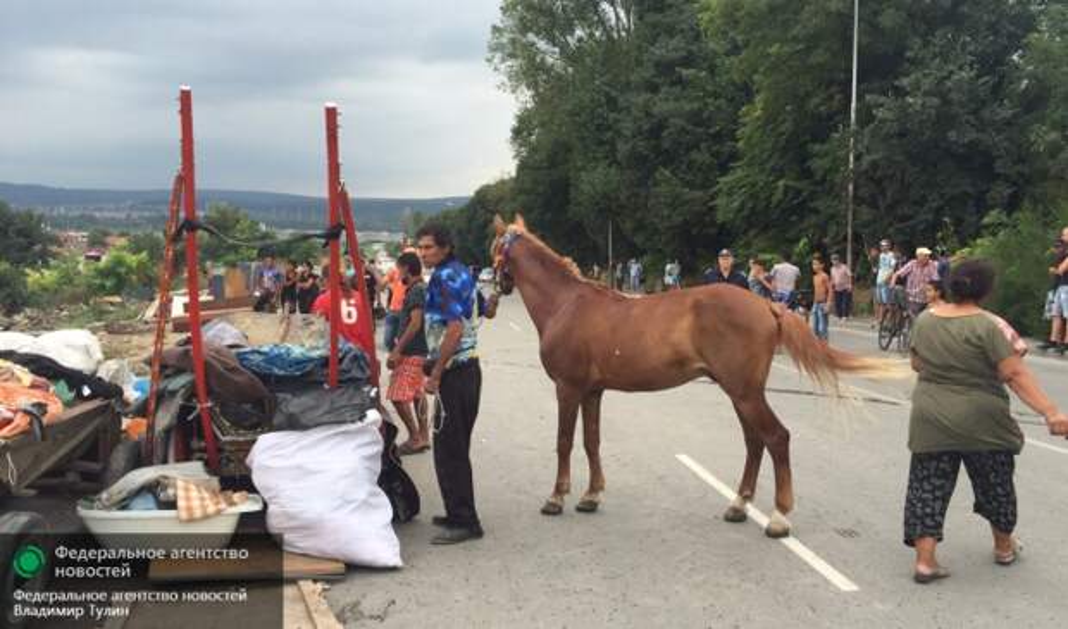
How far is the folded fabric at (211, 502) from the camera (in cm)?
506.6
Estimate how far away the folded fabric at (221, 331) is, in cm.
681.2
